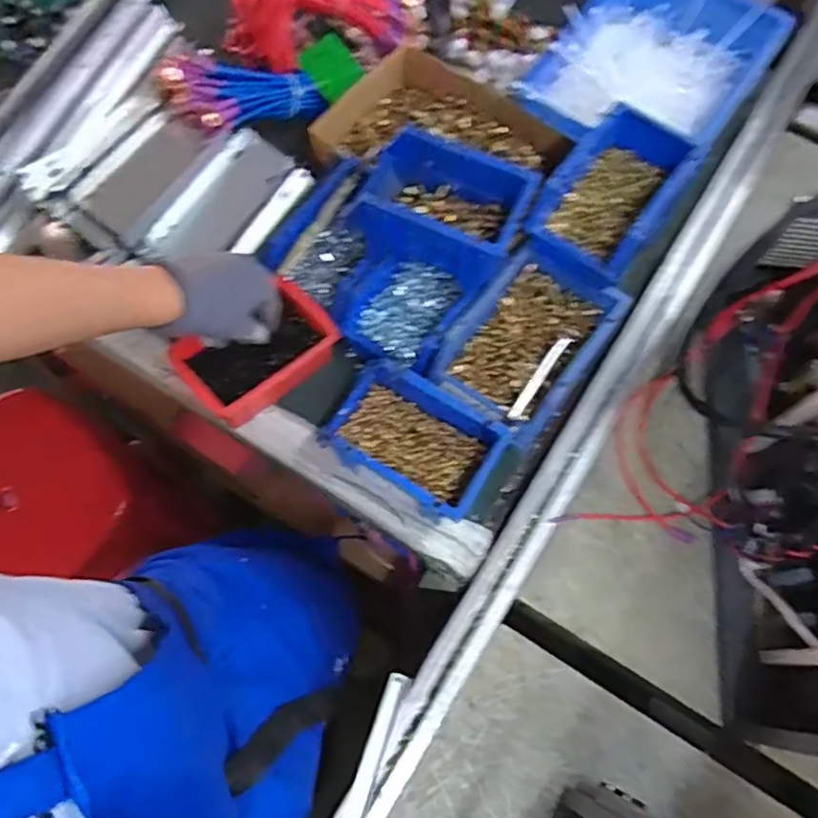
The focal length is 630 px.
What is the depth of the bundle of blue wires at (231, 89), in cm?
69.3
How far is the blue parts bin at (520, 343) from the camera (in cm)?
62.8
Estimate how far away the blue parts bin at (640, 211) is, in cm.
62.4
